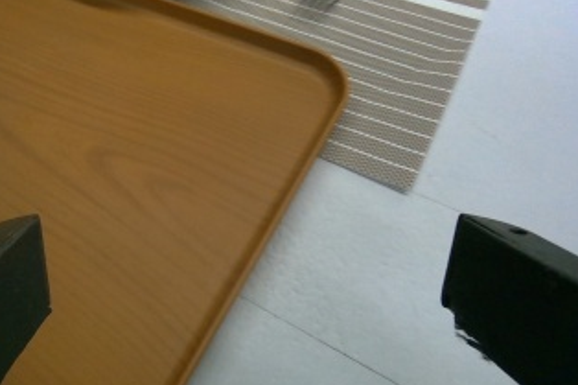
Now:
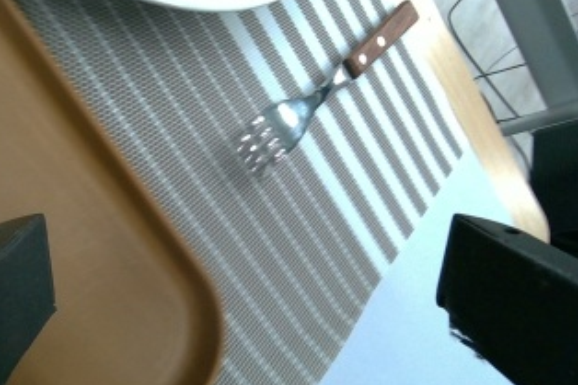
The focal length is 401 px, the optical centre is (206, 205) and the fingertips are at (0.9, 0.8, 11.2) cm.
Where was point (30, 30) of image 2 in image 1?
[170, 0]
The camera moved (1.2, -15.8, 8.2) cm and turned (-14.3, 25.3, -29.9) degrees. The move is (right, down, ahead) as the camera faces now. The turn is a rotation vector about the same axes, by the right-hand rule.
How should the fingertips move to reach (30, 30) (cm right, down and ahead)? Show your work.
Same point in image 1: (170, 0)
Lens distortion: small
Corrected for the turn = (170, 0) rotated by (14.3, -25.3, 29.9) degrees = (133, -212)
Disparity in y = -212 - 30 = -242 px
Pixels from centre = -212 - 205 = -417 px
Depth = (focal length * move down - pixels from centre * move ahead) / disparity = (401 * (-15.8) - (-417) * 8.2) / (-242) = (-6335.8 - (-3419.4)) / (-242) = -2916.4 / (-242) = 12.1 cm
Right of the camera = (x - centre x) * depth / focal length = (30 - 206) * 12.1 / 401 = -5.3 cm
Down from the camera = (y - centre y) * depth / focal length = (30 - 205) * 12.1 / 401 = -5.3 cm
From the fingertips = (right, down, depth) - fingertips = (-5.3, -5.3, 12.1) - (0.9, 0.8, 11.2) = (-6.2, -6.1, 0.9) cm
Would closing now pinch that exact spot? no
